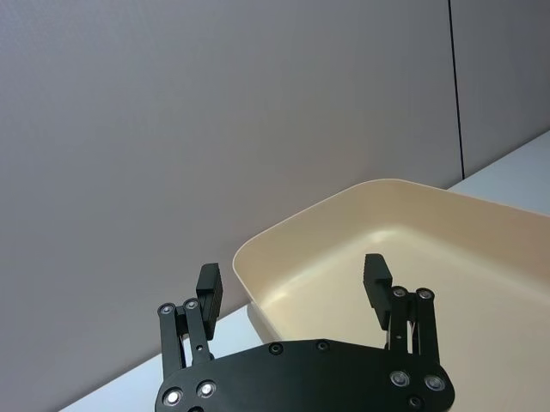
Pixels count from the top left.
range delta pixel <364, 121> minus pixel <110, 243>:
101 mm.
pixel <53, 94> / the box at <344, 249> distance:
360 mm.
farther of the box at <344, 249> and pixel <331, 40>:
The box at <344, 249>.
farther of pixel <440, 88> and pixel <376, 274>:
Pixel <440, 88>.
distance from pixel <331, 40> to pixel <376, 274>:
313 mm.
